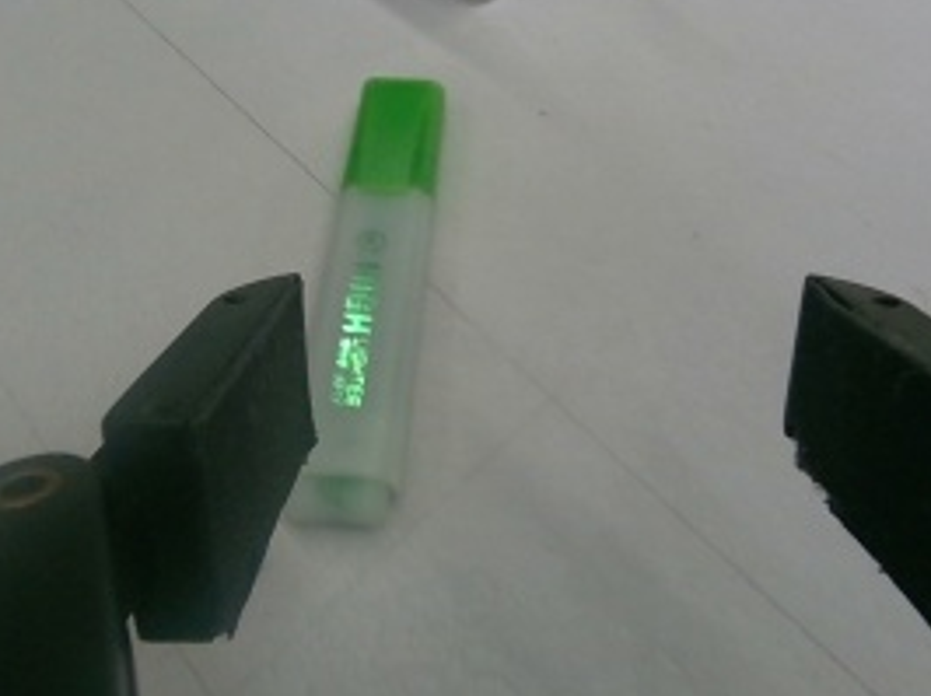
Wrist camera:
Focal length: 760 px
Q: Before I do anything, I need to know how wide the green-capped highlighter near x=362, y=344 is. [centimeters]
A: 2.3 centimeters.
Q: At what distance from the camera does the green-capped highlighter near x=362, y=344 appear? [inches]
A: 6.7 inches.
